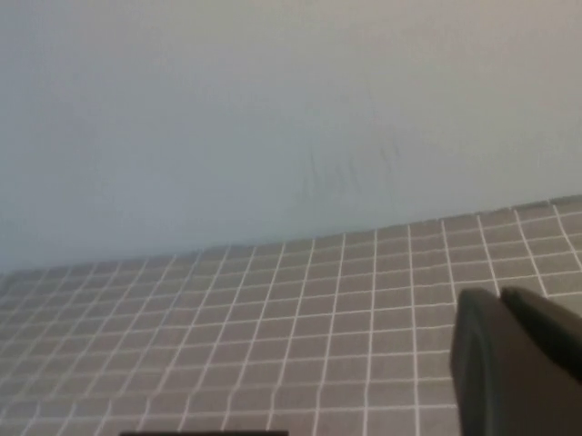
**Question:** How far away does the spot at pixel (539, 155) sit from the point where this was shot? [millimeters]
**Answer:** roughly 734 millimeters

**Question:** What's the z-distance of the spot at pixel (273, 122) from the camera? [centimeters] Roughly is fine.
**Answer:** roughly 76 centimeters

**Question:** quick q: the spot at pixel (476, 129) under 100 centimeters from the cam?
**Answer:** yes

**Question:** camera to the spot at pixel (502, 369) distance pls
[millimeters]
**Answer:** roughly 80 millimeters

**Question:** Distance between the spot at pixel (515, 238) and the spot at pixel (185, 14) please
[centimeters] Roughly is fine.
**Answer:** roughly 52 centimeters

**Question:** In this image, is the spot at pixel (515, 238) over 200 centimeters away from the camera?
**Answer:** no

